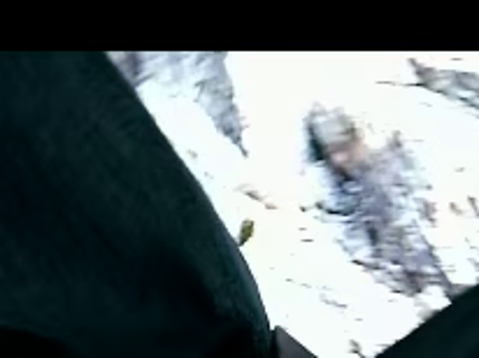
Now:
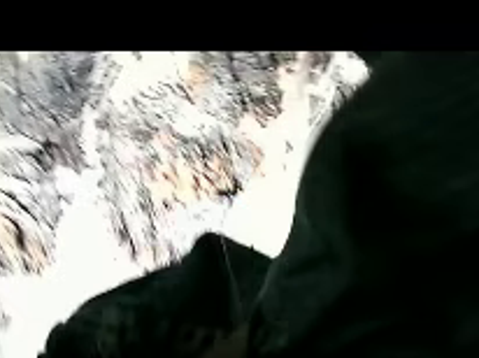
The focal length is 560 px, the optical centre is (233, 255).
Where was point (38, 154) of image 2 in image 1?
out of view
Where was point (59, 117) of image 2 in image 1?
out of view
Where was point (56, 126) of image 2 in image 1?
out of view
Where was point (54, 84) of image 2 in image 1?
out of view
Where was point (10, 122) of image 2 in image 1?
out of view
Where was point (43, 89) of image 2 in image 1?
out of view
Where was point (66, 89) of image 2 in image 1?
out of view
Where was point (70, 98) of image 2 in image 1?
out of view
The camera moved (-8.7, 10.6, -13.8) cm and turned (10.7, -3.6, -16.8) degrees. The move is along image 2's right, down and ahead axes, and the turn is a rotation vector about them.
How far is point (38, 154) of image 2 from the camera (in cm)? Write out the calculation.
Same point in image 1: out of view, so can't triangulate
Depth ≈ 45.5 cm
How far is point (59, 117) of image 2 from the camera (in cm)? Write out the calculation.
Same point in image 1: out of view, so can't triangulate
Depth ≈ 45.1 cm
